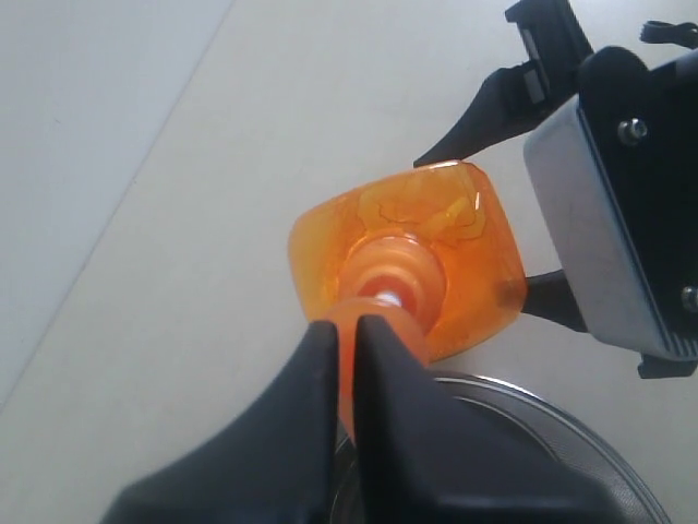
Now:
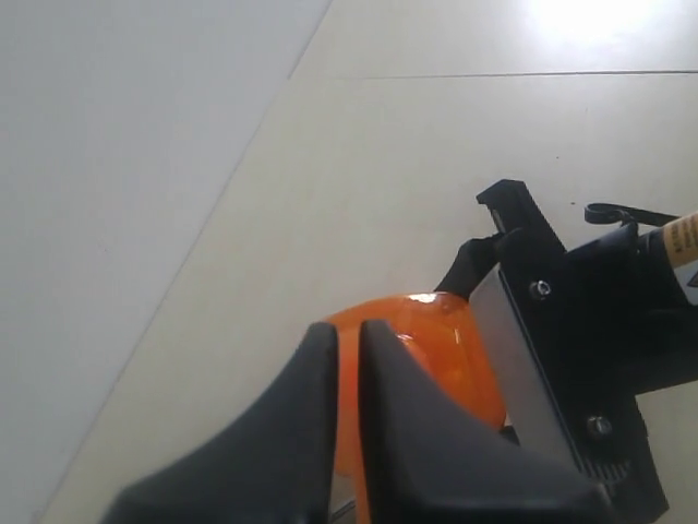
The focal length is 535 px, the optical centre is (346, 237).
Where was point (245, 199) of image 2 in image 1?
[222, 73]
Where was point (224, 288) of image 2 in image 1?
[200, 172]
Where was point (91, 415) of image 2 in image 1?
[54, 305]
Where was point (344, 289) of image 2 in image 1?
[336, 176]
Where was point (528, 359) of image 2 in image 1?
[609, 221]
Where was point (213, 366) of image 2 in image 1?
[190, 255]
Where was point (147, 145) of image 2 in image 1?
out of view
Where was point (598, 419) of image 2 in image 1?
[695, 290]
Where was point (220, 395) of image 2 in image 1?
[199, 286]
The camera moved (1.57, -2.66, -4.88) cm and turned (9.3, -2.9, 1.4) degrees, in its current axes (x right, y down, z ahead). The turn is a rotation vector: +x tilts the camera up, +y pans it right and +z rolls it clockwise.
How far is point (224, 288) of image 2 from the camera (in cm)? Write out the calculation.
In image 1: (200, 172)
Lens distortion: small
Without the rotation = (200, 172) rotated by (-9.3, 2.9, -1.4) degrees = (229, 263)
Disparity in y = 263 - 288 = -25 px
Pixels from centre = 263 - 237 = 26 px
Depth = (focal length * move down - pixels from centre * move ahead) / disparity = (535 * (-2.66) - 26 * (-4.88)) / (-25) = (-1423.1 - (-126.88)) / (-25) = -1296.22 / (-25) = 51.8 cm
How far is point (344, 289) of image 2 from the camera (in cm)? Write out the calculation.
In image 1: (336, 176)
Lens distortion: small
Without the rotation = (336, 176) rotated by (-9.3, 2.9, -1.4) degrees = (363, 263)
Disparity in y = 263 - 289 = -26 px
Pixels from centre = 263 - 237 = 26 px
Depth = (focal length * move down - pixels from centre * move ahead) / disparity = (535 * (-2.66) - 26 * (-4.88)) / (-26) = (-1423.1 - (-126.88)) / (-26) = -1296.22 / (-26) = 49.9 cm
